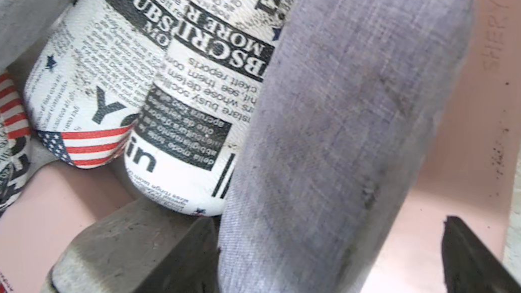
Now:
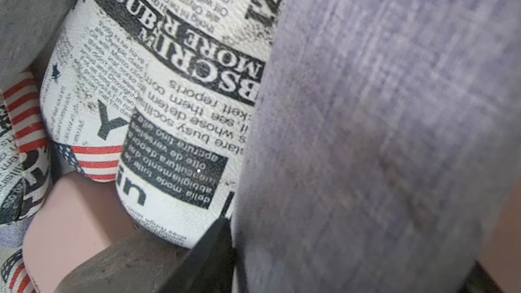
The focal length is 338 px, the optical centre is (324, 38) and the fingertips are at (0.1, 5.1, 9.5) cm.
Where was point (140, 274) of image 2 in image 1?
[141, 235]
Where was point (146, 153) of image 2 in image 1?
[161, 122]
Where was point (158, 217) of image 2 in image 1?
[164, 182]
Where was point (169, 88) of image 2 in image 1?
[188, 64]
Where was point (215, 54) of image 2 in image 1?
[229, 36]
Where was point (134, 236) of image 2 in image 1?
[132, 206]
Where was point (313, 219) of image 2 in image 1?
[330, 127]
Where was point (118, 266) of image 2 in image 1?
[122, 228]
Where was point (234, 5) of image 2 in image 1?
out of view
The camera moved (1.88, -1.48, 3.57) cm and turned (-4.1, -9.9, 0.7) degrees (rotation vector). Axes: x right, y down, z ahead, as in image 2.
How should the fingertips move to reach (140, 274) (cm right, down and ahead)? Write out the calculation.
Match in image 1: (141, 235)
Lens distortion: small
Without the rotation = (141, 235) rotated by (4.1, 9.9, -0.7) degrees = (218, 193)
Parallax in y = 193 - 274 = -81 px
Pixels from centre = 193 - 38 = 155 px
Depth = (focal length · move down - pixels from centre · move ahead) / parallax = (338 · (-1.48) - 155 · 3.57) / (-81) = (-500.24 - 553.35) / (-81) = -1053.59 / (-81) = 13.0 cm
Right of the camera ≈ -7.1 cm
Down from the camera ≈ 8.4 cm
From the fingertips = (right, down, depth) - fingertips = (-7.1, 8.4, 13.0) - (0.1, 5.1, 9.5) = (-7.2, 3.3, 3.5) cm
If I closed now, would that point be between the fingertips? no
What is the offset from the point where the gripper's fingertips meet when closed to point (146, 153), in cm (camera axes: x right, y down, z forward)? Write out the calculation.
Match in image 1: (161, 122)
Lens distortion: small
Without the rotation = (161, 122) rotated by (4.1, 9.9, -0.7) degrees = (231, 94)
Parallax in x = 231 - 146 = 85 px
Pixels from centre = 231 - 324 = -93 px
Depth = (focal length · move right - pixels from centre · move ahead) / parallax = (338 · 1.88 - (-93) · 3.57) / 85 = (635.44 - (-332.01)) / 85 = 967.45 / 85 = 11.4 cm
Right of the camera ≈ -6.0 cm
Down from the camera ≈ 3.6 cm
From the fingertips = (right, down, depth) - fingertips = (-6.0, 3.6, 11.4) - (0.1, 5.1, 9.5) = (-6.1, -1.5, 1.9) cm
If I closed now, would that point be between the fingertips? no
